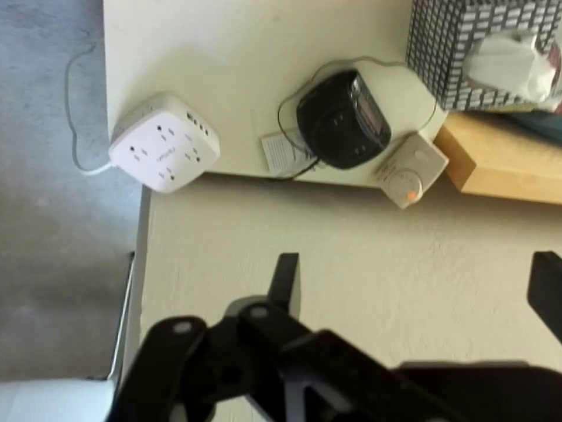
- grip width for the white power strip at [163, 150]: 11.2 centimetres
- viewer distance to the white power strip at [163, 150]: 54.2 centimetres
